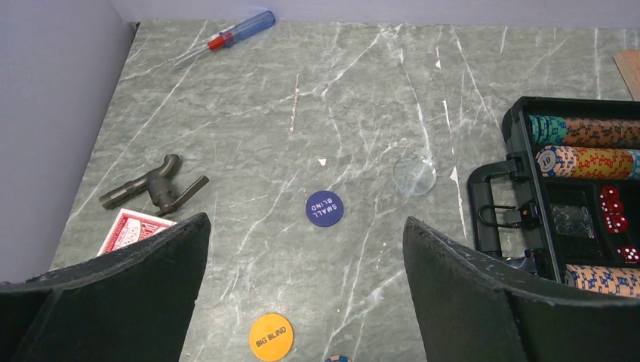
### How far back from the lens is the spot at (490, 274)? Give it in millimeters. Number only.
82

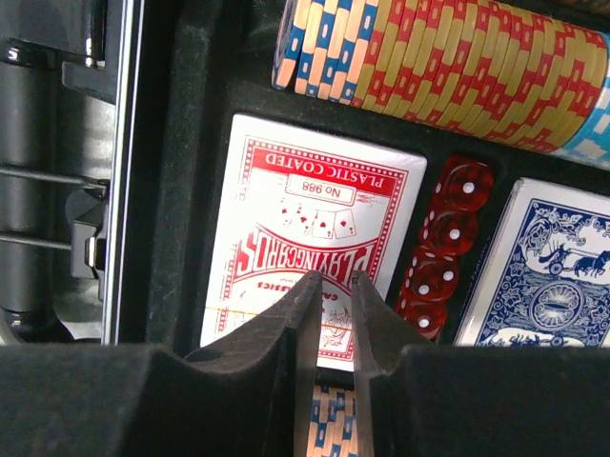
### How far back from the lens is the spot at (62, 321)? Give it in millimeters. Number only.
178

